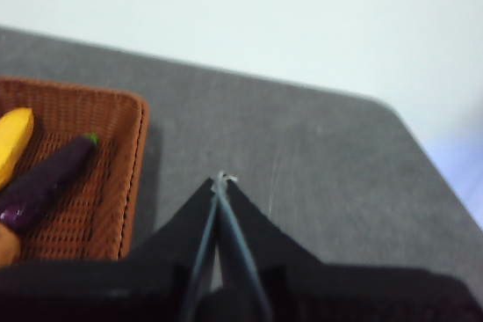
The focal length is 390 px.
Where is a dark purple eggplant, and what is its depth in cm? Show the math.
Pixel: (29, 196)
Endpoints: (34, 167), (61, 192)
Span in pixels = √((61 − 34)² + (192 − 167)²) = 37 px
True span ≈ 3.4 cm
Depth = focal length × true span / span in pixels = 390 × 3.4 / 37 = 35.8 cm
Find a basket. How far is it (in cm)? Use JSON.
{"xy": [88, 225], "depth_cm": 39.0}
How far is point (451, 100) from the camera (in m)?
0.82
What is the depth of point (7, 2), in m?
0.70
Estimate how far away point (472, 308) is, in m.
0.05
